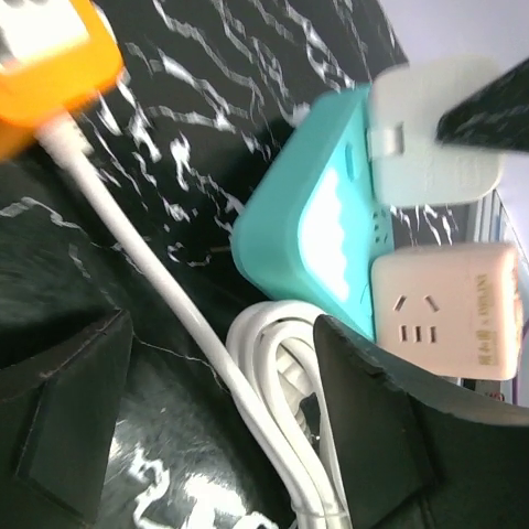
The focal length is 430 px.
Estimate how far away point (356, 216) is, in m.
0.198
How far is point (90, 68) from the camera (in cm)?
12.7
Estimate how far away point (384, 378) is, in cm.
8.9
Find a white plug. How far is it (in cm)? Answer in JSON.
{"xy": [417, 171], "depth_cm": 19.8}
